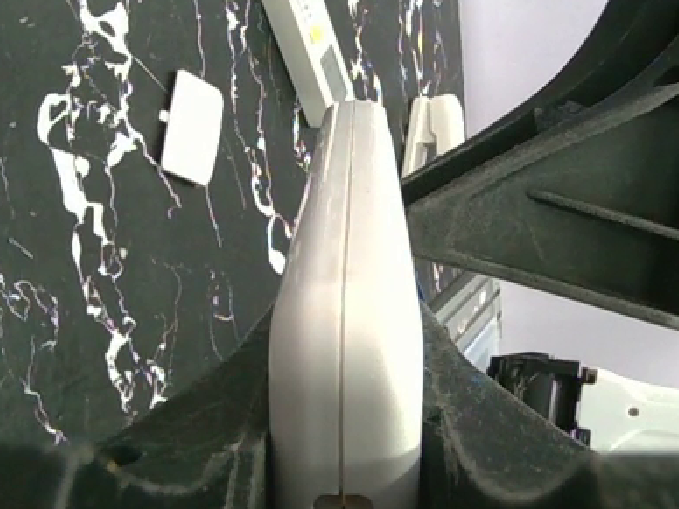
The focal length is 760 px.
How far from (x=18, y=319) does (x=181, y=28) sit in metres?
0.157

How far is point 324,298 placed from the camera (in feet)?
0.281

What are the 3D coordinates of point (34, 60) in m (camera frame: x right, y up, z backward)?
(-0.114, 0.073, -0.282)

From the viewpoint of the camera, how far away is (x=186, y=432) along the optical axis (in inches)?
3.40

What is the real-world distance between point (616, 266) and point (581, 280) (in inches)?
0.41

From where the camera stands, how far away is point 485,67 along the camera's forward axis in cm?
81.7

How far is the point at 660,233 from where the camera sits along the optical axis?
19.5 centimetres

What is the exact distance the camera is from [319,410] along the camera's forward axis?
0.082 meters

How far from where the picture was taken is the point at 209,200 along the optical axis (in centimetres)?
38.3

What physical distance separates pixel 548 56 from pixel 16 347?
65.0 cm

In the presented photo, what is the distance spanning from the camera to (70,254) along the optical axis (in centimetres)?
30.3

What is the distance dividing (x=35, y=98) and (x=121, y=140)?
4.8cm

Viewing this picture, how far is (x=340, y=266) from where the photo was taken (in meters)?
0.092

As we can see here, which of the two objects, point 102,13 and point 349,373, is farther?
point 102,13

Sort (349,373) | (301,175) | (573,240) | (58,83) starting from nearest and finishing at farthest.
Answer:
(349,373) < (573,240) < (58,83) < (301,175)

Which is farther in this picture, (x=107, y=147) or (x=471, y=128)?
(x=471, y=128)

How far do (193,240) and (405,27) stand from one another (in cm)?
32.2

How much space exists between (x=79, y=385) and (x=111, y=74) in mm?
129

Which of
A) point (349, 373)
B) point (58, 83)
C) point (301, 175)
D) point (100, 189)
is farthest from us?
point (301, 175)

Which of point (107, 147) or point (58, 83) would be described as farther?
point (107, 147)

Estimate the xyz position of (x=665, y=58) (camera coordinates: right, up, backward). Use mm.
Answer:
(87, 52, -195)

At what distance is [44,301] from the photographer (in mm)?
293

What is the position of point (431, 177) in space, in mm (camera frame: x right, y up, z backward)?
(25, 21, -207)
